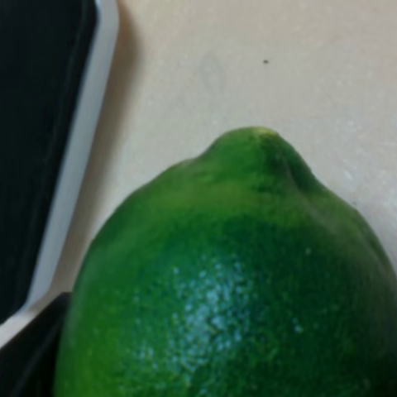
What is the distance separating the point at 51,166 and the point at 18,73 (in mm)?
31

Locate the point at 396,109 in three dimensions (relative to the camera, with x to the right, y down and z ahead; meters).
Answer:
(0.067, -0.030, 0.171)

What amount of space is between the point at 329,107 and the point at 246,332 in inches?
4.83

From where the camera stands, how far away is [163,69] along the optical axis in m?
0.18

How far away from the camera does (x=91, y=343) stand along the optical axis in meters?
0.07

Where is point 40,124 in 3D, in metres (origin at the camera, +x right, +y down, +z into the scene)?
(-0.051, -0.024, 0.164)

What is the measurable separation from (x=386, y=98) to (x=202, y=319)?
13.0cm

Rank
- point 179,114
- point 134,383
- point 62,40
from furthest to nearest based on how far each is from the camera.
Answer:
1. point 179,114
2. point 62,40
3. point 134,383

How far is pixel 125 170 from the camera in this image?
18.8cm

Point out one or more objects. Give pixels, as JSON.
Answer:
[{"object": "green fruit", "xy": [239, 282]}]

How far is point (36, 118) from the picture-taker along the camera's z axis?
16.4 centimetres

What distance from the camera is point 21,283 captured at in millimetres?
180

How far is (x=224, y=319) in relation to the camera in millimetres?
68

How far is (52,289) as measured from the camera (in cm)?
20.3

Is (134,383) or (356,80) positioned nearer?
(134,383)

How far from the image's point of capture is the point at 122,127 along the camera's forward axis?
0.604ft

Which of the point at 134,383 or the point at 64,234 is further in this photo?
the point at 64,234
